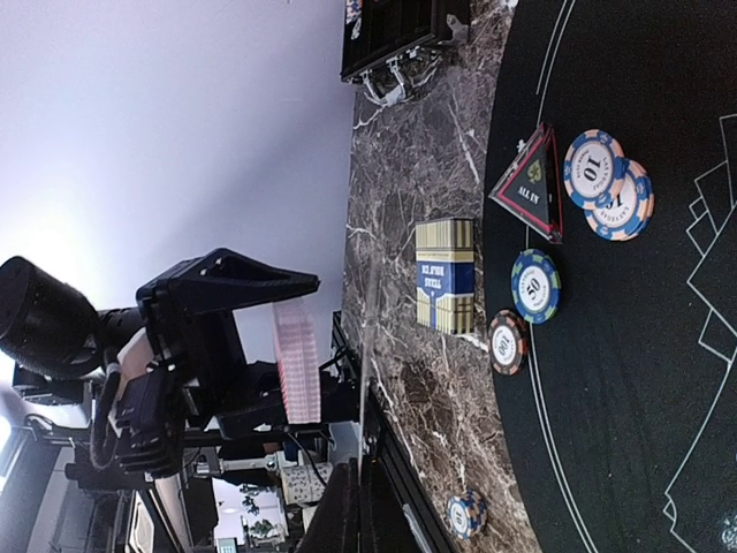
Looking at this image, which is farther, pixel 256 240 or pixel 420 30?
pixel 256 240

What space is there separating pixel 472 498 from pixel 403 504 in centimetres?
19.4

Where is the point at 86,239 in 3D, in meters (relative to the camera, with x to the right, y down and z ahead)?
(-0.474, -0.067, 0.576)

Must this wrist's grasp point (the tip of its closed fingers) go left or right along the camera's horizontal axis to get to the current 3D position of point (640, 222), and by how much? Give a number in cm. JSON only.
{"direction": "right", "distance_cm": 12.5}

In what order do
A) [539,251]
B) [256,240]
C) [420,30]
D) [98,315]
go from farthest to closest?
[256,240]
[420,30]
[98,315]
[539,251]

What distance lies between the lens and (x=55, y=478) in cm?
295.1

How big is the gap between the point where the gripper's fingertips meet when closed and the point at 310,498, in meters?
0.797

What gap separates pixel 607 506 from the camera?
0.515 ft

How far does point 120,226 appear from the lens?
1.931 feet

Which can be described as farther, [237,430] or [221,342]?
[221,342]

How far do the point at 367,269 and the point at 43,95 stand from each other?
62.6 centimetres

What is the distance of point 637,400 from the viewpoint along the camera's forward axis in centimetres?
14.9

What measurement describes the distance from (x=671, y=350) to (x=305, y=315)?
17.2cm

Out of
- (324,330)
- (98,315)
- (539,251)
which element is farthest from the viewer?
(324,330)

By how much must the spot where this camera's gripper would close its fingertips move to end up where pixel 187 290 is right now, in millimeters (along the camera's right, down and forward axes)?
(-92, -45, 105)

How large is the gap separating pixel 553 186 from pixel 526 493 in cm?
19.9

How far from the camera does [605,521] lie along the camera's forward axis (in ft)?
0.512

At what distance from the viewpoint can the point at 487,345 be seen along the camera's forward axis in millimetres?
281

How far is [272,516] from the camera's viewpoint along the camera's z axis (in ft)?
10.532

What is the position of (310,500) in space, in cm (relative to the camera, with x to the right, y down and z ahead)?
(-10.3, 48.4, 75.9)

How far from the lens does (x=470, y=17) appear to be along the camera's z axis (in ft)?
0.858

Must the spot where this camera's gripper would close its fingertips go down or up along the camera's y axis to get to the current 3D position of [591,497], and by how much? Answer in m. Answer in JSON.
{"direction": "down", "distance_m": 0.070}

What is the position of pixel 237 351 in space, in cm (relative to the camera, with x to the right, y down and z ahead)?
(-8.7, 5.4, 27.2)

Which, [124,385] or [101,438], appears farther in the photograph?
[124,385]

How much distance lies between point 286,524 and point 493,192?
3786 mm

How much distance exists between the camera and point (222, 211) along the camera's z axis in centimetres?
63.0

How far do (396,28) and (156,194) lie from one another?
0.459 m
